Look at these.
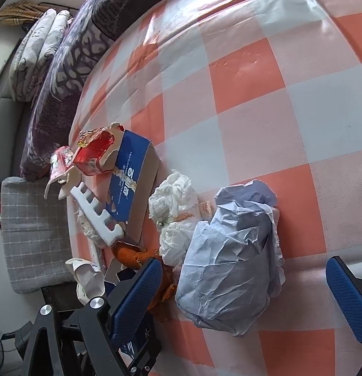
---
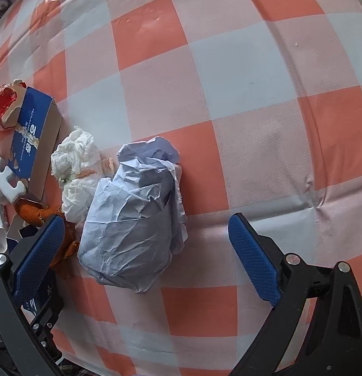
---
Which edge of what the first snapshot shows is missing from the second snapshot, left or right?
left
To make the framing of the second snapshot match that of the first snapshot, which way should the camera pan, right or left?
left
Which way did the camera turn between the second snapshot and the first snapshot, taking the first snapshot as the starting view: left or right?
right
